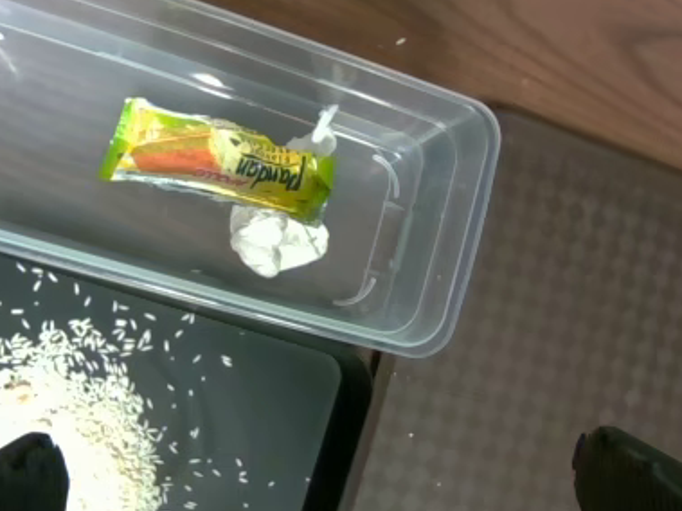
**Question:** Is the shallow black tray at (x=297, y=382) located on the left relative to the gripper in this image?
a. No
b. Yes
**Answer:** b

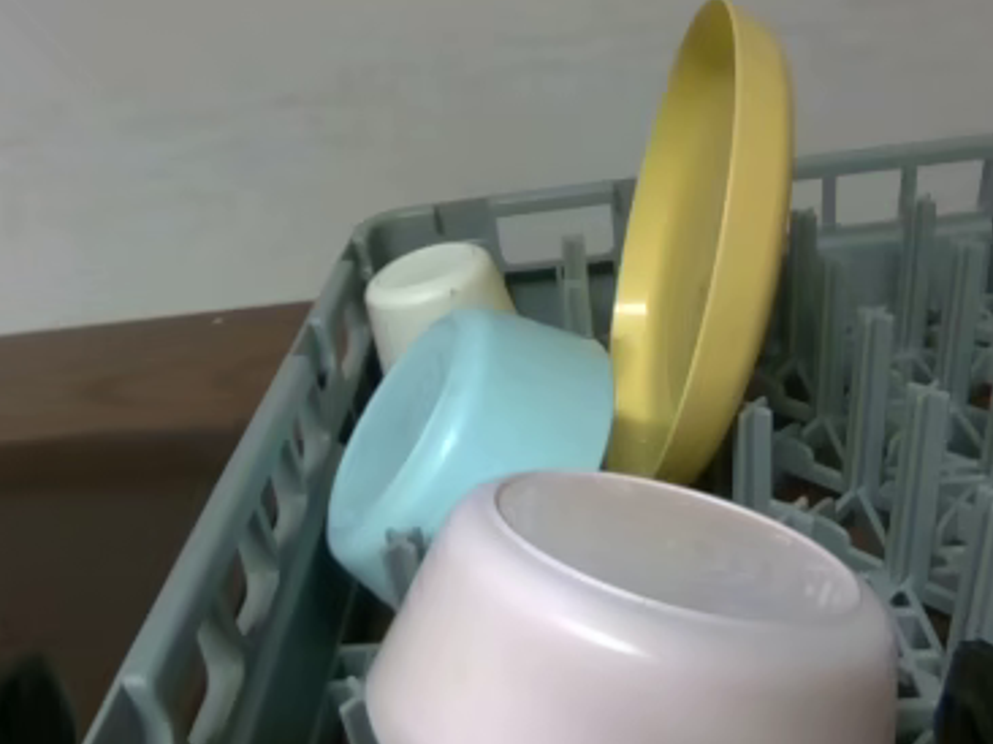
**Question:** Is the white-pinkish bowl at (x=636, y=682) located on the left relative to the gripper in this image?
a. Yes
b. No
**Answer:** b

